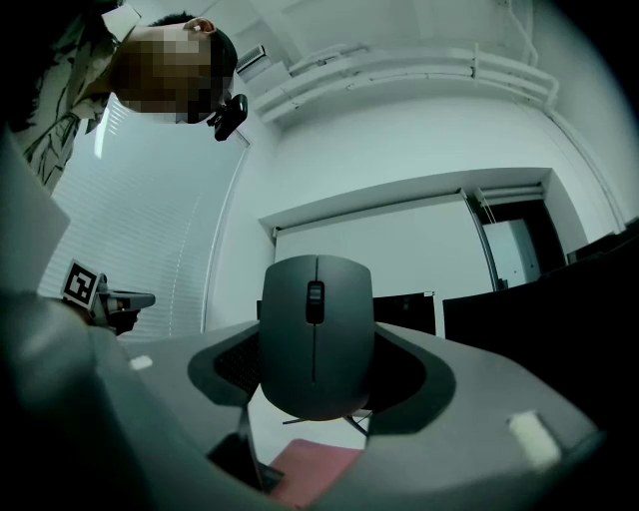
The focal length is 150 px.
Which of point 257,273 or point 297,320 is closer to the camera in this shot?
point 297,320

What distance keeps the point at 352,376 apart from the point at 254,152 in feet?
4.513

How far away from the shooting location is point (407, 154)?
70.3cm

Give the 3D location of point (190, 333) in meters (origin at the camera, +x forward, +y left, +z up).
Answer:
(0.498, 0.578, -0.367)

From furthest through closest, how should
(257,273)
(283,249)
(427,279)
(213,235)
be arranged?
(283,249) > (257,273) > (213,235) > (427,279)

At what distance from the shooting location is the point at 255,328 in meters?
0.091

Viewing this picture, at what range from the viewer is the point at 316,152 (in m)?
1.012

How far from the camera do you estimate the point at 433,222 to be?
2.243ft

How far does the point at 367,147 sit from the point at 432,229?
640 mm

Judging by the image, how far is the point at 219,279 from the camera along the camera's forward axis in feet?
2.211

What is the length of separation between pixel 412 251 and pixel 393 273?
153 millimetres

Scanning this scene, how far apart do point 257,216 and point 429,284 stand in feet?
3.630

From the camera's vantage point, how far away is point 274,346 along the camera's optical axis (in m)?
0.078

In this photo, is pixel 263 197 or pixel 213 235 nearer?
pixel 213 235

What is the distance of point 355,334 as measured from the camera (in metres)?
0.081

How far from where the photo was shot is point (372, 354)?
8.2cm

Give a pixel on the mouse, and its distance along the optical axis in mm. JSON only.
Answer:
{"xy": [316, 335], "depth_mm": 77}

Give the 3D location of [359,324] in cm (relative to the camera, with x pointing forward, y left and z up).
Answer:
(8.5, -2.4, -4.5)
